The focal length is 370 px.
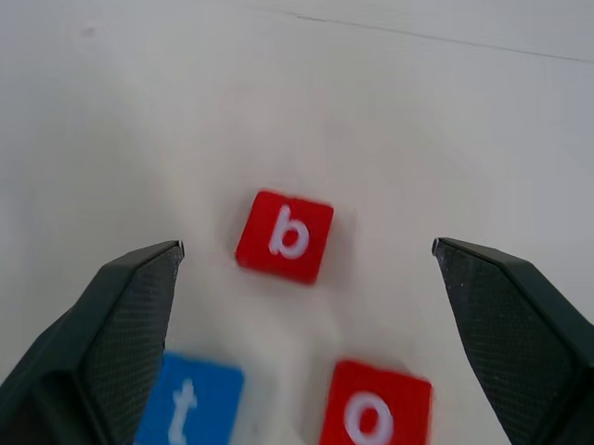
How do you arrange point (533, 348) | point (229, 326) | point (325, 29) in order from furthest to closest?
point (325, 29) > point (229, 326) > point (533, 348)

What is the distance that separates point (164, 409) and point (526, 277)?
10.3 cm

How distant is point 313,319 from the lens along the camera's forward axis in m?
0.134

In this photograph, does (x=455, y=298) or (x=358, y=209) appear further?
(x=358, y=209)

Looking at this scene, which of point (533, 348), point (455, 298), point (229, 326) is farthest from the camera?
point (229, 326)

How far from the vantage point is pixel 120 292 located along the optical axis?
67mm

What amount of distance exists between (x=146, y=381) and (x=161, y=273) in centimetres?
2.4

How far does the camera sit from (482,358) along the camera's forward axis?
79 mm

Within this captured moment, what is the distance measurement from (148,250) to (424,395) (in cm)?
9.1

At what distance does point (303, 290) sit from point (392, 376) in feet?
0.141

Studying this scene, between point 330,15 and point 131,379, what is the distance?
0.689 feet

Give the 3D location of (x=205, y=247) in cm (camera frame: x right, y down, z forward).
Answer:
(-3.4, 1.0, 14.6)

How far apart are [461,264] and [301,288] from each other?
63 mm

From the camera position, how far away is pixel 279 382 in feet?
0.411

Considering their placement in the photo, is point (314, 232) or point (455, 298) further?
point (314, 232)

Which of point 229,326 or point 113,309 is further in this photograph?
point 229,326

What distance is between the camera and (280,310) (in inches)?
5.32

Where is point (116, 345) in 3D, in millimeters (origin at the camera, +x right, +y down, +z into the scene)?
(-31, 22, 64)

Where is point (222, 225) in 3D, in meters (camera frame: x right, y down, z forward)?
(-0.028, 0.001, 0.150)

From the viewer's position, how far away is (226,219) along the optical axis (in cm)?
15.1

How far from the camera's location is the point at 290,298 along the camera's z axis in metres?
0.137

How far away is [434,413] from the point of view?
11.9 centimetres

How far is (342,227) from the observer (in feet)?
0.487
